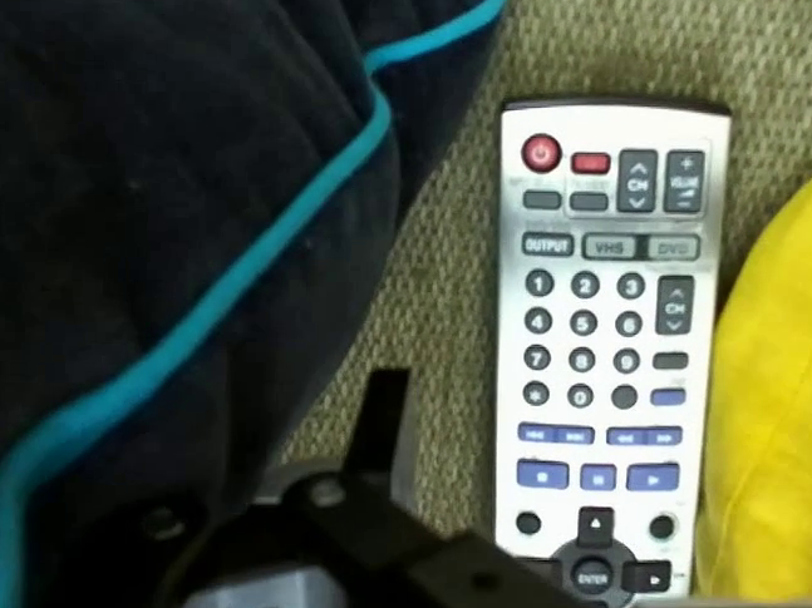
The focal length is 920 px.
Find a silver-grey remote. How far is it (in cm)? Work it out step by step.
Location: (610, 321)
Edge pixels: (496, 345), (711, 362)
Apparent span = √((711 - 496)² + (362 - 345)²) = 216 px
Physical span ≈ 5.0 cm
Distance from the camera = focal length · physical span / apparent span = 920 · 5.0 / 216 = 21.3 cm
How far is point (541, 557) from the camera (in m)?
0.23
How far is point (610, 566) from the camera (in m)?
0.22
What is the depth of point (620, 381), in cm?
21.3
